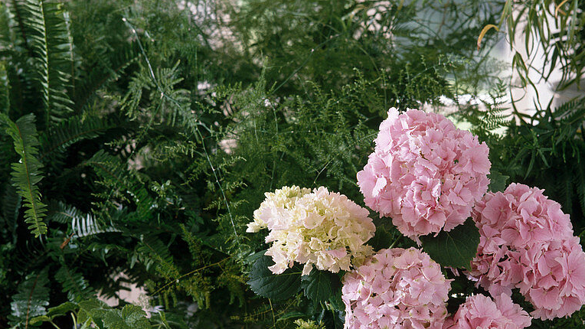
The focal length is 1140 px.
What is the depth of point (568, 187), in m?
1.559
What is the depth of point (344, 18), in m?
1.750
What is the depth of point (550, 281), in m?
1.308
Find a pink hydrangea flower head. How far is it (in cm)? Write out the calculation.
Pixel: (530, 252)
Opposite edges: (486, 194), (577, 309)
Apparent size = √((577 − 486)² + (309 − 194)²) = 147 px
True size ≈ 17.0 cm
Distance from the camera = focal length × true size / apparent size = 1140 × 17.0 / 147 = 131.8 cm
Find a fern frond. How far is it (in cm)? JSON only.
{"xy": [47, 46], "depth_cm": 161.5}
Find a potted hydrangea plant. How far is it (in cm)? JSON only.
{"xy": [413, 301], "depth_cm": 126.0}
